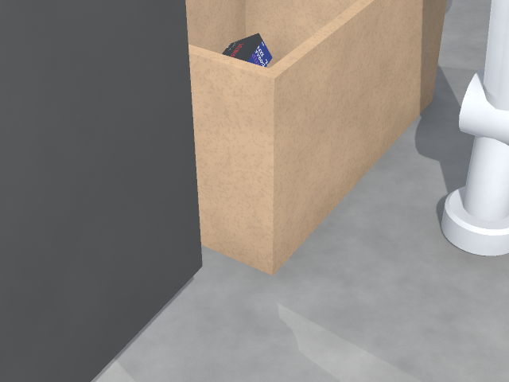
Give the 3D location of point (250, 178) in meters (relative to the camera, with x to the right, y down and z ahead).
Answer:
(-0.004, -0.011, 0.729)

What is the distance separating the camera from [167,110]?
0.480m

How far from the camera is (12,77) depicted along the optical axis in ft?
1.183

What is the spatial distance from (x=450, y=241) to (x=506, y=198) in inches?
2.89

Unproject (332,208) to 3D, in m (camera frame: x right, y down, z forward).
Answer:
(0.084, 0.019, 0.863)

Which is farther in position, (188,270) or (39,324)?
(188,270)

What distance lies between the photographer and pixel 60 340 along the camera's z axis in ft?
1.502

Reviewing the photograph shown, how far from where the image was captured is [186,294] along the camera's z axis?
0.764 meters

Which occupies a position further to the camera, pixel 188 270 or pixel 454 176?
pixel 454 176

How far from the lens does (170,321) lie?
2.414 ft

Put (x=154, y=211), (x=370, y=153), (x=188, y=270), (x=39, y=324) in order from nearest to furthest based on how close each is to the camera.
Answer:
(x=39, y=324) → (x=154, y=211) → (x=188, y=270) → (x=370, y=153)

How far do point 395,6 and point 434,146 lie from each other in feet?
0.676

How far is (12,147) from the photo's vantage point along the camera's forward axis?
375 millimetres

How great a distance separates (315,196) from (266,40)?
39.6cm

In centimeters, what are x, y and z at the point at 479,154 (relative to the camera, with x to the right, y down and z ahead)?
(21.6, -3.5, 76.0)

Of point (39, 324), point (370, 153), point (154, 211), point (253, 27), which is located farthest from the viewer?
point (253, 27)

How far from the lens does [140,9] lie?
0.426 metres

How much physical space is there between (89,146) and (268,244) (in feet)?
1.185

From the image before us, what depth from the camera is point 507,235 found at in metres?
0.785

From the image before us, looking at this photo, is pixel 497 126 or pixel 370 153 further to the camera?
pixel 370 153

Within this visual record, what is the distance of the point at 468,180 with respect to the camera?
790 mm

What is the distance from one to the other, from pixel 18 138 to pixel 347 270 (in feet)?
1.549

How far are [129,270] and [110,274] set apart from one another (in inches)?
0.77
